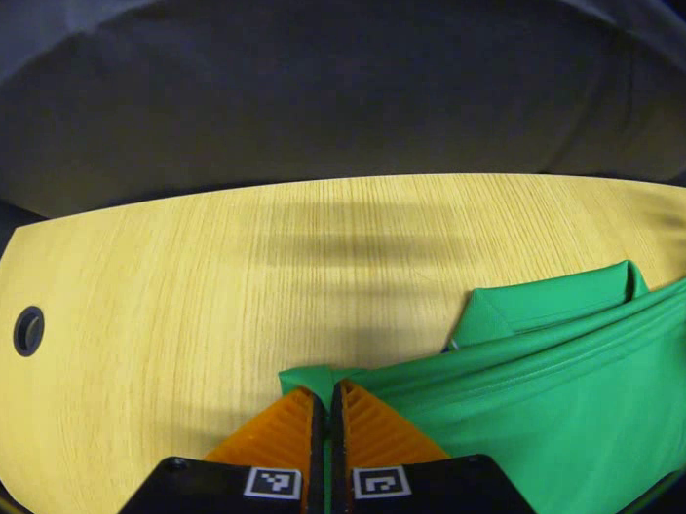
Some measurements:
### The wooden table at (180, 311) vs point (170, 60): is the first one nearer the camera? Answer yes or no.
No

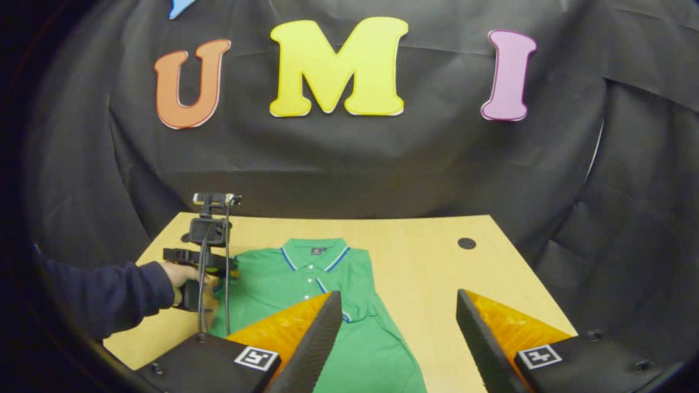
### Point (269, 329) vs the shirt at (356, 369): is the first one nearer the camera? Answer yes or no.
Yes

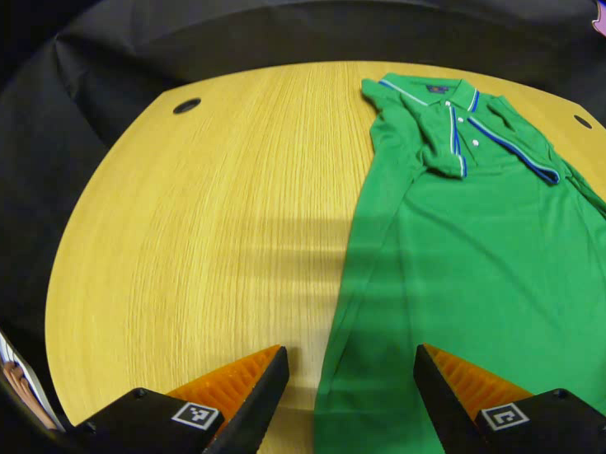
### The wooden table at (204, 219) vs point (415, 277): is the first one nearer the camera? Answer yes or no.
No

